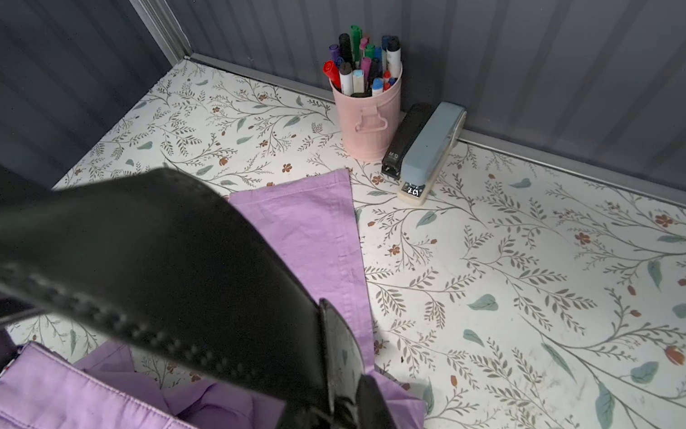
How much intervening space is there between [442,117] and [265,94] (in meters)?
0.34

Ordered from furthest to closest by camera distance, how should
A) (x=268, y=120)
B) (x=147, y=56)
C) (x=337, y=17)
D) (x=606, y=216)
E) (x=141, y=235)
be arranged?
(x=147, y=56) > (x=268, y=120) > (x=337, y=17) > (x=606, y=216) > (x=141, y=235)

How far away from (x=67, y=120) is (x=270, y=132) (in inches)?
16.02

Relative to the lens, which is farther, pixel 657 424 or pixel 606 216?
pixel 606 216

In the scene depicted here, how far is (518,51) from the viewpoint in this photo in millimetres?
368

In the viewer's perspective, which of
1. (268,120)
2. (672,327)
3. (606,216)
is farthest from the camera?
(268,120)

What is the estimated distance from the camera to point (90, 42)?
0.57 metres

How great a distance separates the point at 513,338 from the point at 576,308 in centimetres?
7.6

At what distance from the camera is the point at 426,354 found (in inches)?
13.16

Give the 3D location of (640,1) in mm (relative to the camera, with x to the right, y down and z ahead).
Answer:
(274, -182, 287)

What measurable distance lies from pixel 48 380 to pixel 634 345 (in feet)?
1.67

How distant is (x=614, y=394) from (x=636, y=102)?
292 millimetres

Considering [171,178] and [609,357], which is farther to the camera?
[609,357]

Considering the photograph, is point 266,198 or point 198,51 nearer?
point 266,198

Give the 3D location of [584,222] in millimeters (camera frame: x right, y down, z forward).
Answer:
(296, 9, 377)

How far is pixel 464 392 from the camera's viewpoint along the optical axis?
1.027 feet

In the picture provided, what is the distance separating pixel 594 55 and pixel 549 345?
0.29m

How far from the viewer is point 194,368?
61 mm

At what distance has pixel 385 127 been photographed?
1.331 ft

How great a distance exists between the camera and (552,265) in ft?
1.18

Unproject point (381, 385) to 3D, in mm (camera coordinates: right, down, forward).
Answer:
(39, 165, 313)

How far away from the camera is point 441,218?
406 millimetres

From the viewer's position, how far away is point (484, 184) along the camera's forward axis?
0.42m
